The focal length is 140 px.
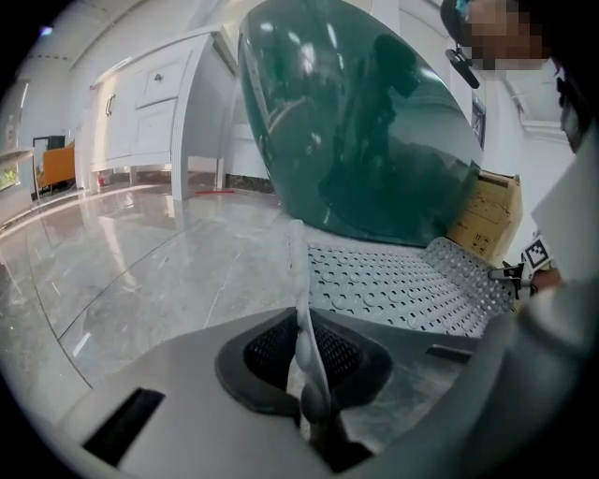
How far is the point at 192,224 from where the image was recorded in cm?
32.6

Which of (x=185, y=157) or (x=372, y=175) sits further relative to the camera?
(x=185, y=157)

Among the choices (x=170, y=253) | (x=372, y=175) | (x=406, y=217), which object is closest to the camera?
(x=170, y=253)

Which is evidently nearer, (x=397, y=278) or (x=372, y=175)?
(x=397, y=278)

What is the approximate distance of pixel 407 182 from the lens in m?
0.327

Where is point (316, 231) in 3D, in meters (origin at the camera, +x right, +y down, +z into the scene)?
(0.058, -0.026, 0.434)

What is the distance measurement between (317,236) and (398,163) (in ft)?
0.975

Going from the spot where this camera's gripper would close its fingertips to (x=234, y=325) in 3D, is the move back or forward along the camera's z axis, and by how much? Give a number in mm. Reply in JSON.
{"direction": "back", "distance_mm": 35}

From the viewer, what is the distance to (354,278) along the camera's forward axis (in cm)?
24.4

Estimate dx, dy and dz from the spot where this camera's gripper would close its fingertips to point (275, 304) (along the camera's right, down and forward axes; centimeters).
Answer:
(-3.7, 3.1, 6.4)

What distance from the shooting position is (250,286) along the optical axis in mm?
192

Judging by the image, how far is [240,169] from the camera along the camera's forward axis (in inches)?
32.61

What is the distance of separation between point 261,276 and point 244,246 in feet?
0.316

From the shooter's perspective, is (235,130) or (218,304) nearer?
(218,304)

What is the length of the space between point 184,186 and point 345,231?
66.7 centimetres

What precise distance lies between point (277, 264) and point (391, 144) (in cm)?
38.7

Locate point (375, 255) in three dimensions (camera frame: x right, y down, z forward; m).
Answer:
(0.200, 0.041, 0.338)

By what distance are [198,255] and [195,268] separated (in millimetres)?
38

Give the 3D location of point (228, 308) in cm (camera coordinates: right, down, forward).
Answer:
(-8.5, 8.4, 15.4)

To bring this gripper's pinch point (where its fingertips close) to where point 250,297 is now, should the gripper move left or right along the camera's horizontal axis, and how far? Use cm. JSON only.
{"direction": "left", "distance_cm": 7.1}

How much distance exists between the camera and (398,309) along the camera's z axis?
186 millimetres

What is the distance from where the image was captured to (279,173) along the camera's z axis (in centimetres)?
41.4

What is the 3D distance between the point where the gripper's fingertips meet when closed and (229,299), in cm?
11.3

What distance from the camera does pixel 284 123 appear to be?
12.21 inches

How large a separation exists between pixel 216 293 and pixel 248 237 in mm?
171

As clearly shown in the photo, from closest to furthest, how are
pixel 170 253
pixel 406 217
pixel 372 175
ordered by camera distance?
1. pixel 170 253
2. pixel 372 175
3. pixel 406 217

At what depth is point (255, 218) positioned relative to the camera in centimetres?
44.2
